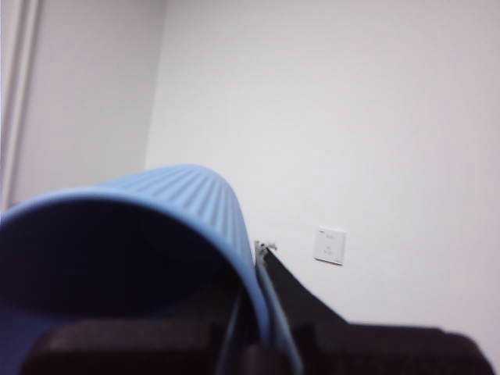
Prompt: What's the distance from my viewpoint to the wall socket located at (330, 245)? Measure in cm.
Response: 96.8 centimeters

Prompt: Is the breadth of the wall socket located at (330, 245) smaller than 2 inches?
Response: no

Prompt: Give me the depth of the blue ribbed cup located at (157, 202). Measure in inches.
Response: 3.4 inches

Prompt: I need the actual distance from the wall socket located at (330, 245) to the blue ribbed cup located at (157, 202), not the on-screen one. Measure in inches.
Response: 36.4 inches

